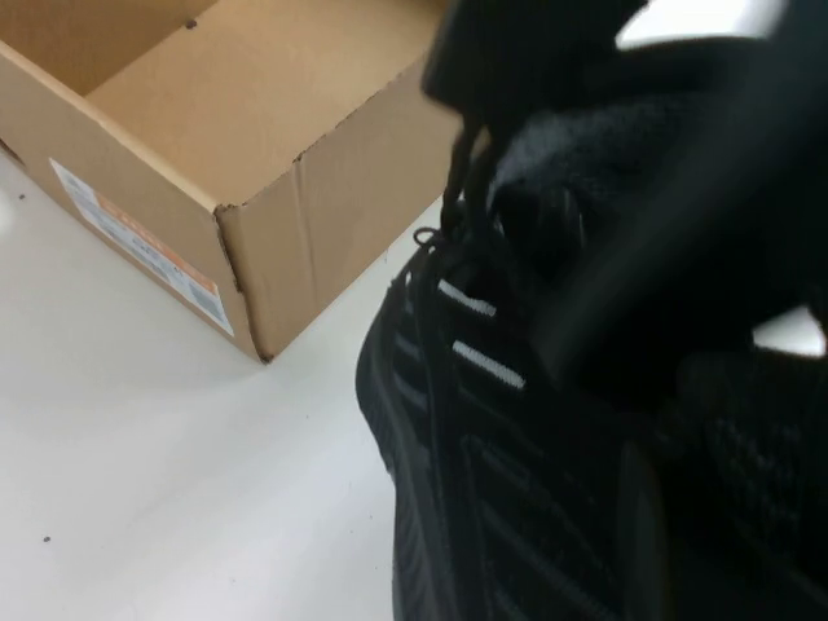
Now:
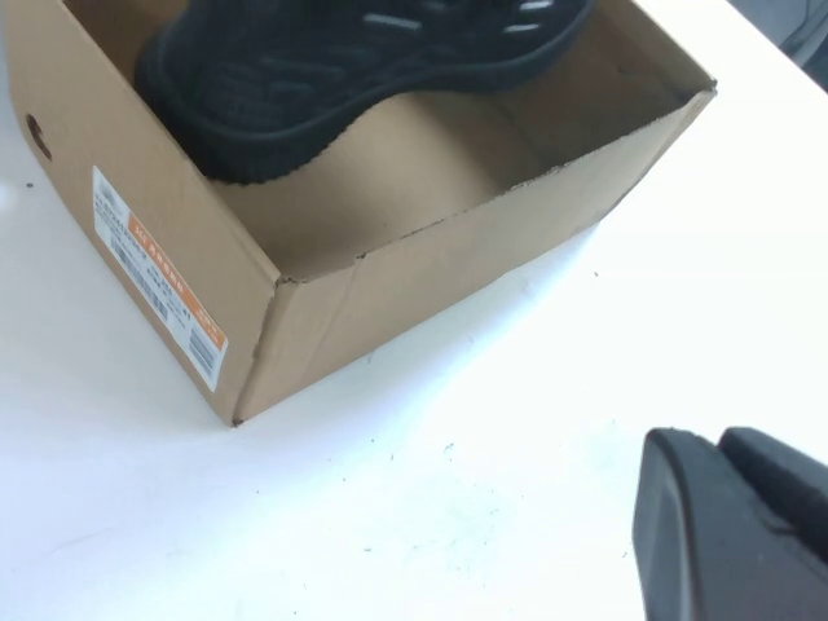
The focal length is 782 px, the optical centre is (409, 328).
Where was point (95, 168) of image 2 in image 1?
[51, 160]
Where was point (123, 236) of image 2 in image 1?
[101, 215]
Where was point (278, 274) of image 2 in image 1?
[216, 204]
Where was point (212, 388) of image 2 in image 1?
[231, 332]
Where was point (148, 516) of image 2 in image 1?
[210, 466]
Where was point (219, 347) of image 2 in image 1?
[213, 292]
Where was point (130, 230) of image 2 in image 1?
[102, 208]
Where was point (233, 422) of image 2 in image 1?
[263, 358]
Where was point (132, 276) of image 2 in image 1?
[128, 250]
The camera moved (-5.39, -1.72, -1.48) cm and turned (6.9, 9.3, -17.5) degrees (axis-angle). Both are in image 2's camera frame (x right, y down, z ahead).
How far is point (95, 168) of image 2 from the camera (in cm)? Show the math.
Same point in image 1: (51, 160)
Lens distortion: small
Without the rotation = (51, 160) rotated by (-6.9, -9.3, 17.5) degrees = (-42, 120)
Parallax in x = -42 − 95 = -137 px
Pixels from centre = -42 − 409 = -451 px
Depth = (focal length × move right − pixels from centre × move ahead) ÷ parallax = (782 × (-5.39) − (-451) × (-1.48)) ÷ (-137) = (-4214.98 − 667.48) ÷ (-137) = -4882.46 ÷ (-137) = 35.6 cm
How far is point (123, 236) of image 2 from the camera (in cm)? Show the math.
Same point in image 1: (101, 215)
Lens distortion: small
Without the rotation = (101, 215) rotated by (-6.9, -9.3, 17.5) degrees = (-9, 191)
Parallax in x = -9 − 123 = -132 px
Pixels from centre = -9 − 409 = -418 px
Depth = (focal length × move right − pixels from centre × move ahead) ÷ parallax = (782 × (-5.39) − (-418) × (-1.48)) ÷ (-132) = (-4214.98 − 618.64) ÷ (-132) = -4833.62 ÷ (-132) = 36.6 cm
